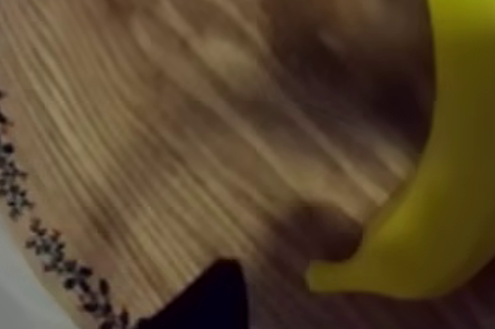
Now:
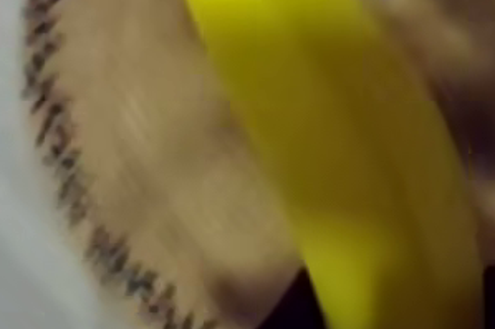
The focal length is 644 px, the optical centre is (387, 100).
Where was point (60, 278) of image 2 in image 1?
[8, 265]
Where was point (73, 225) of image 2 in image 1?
[14, 214]
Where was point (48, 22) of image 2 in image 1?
out of view
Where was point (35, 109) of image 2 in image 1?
out of view
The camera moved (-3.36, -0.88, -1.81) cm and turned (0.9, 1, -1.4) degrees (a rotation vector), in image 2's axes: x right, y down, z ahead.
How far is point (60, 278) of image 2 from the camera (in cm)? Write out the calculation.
Match in image 1: (8, 265)
Lens distortion: too large to triangulate
Depth by eye ≈ 30.7 cm
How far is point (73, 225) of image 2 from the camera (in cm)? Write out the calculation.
Match in image 1: (14, 214)
Lens distortion: too large to triangulate
Depth by eye ≈ 28.7 cm
